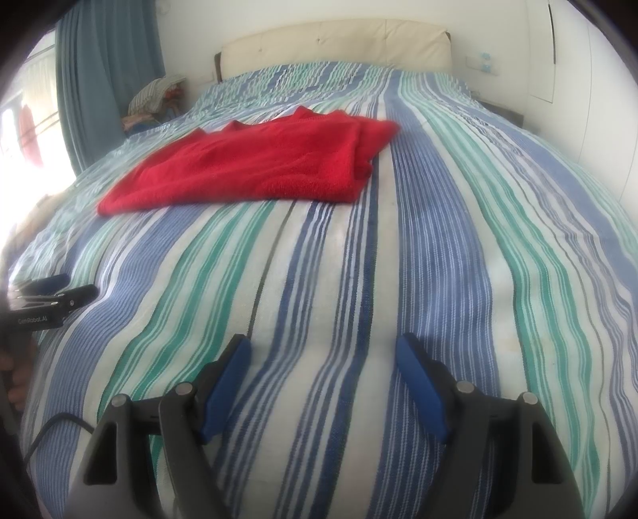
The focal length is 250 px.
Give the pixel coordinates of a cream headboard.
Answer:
(335, 48)

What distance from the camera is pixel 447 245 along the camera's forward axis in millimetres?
121

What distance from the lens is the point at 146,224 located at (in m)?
0.177

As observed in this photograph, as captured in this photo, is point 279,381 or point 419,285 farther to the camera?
point 419,285

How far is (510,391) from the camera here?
6.6 centimetres

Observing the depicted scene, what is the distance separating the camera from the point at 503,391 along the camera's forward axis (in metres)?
0.067

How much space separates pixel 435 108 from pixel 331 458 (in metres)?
0.556

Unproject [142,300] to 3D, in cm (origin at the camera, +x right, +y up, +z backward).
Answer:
(-10.7, -1.6, -11.7)

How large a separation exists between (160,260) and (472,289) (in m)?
0.185

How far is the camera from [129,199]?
22.2cm

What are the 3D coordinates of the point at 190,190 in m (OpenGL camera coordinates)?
(-0.121, 0.076, -0.192)

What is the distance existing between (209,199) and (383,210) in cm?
13.9

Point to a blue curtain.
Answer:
(108,80)

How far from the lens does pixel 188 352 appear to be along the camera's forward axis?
0.095 meters

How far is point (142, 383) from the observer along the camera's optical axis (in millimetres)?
83

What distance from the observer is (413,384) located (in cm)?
7.5

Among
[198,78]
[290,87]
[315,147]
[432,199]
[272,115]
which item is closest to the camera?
[432,199]

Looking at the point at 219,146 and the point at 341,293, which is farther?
the point at 219,146

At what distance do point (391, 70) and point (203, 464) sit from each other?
5.030 ft
